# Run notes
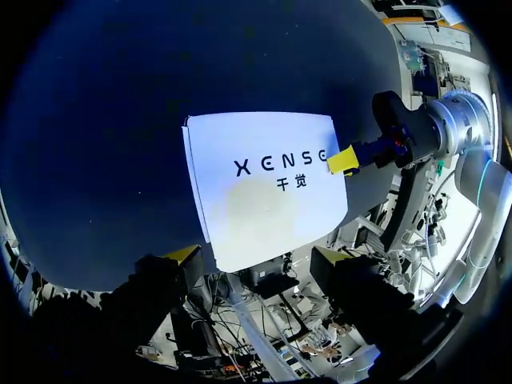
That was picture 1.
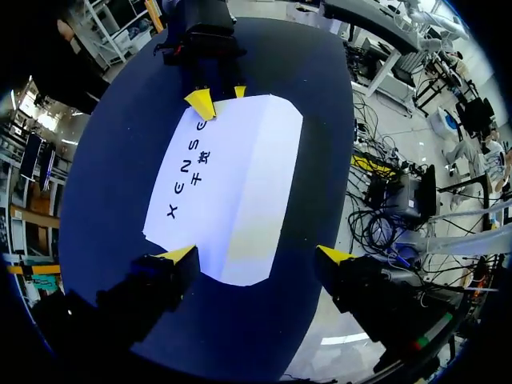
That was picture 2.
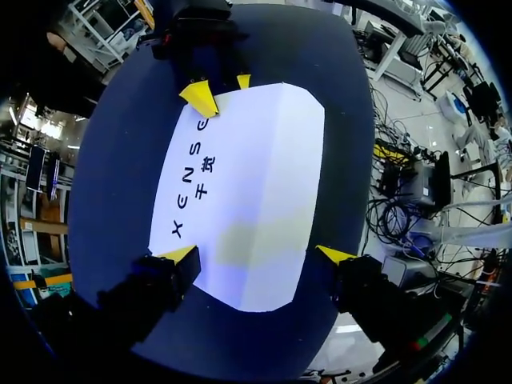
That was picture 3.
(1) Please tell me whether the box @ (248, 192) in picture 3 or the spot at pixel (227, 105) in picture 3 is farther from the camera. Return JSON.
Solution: {"value": "spot at pixel (227, 105) in picture 3"}
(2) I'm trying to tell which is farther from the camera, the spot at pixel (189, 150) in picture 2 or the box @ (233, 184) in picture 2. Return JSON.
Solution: {"value": "spot at pixel (189, 150) in picture 2"}
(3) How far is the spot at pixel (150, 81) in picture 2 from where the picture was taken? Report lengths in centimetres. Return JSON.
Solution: {"value_cm": 28.7}
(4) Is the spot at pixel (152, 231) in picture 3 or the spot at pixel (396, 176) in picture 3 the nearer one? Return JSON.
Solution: {"value": "spot at pixel (152, 231) in picture 3"}
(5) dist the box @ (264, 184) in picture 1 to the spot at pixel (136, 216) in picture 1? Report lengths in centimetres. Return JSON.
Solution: {"value_cm": 17.4}
